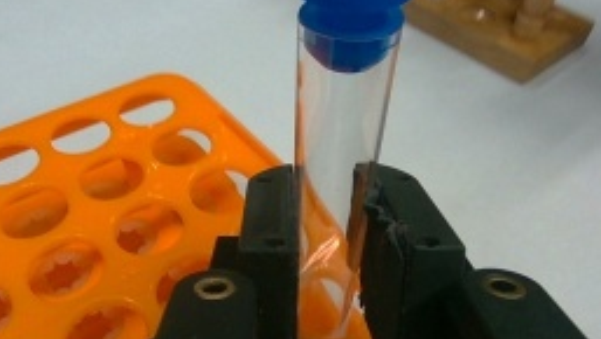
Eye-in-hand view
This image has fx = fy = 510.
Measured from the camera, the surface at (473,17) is 29.2 cm away.
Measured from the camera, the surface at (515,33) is 27.9 cm away.
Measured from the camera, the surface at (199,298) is 6.8 cm away.
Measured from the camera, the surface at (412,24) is 30.8 cm away.
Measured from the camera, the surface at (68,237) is 12.6 cm away.
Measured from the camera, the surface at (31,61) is 26.1 cm away.
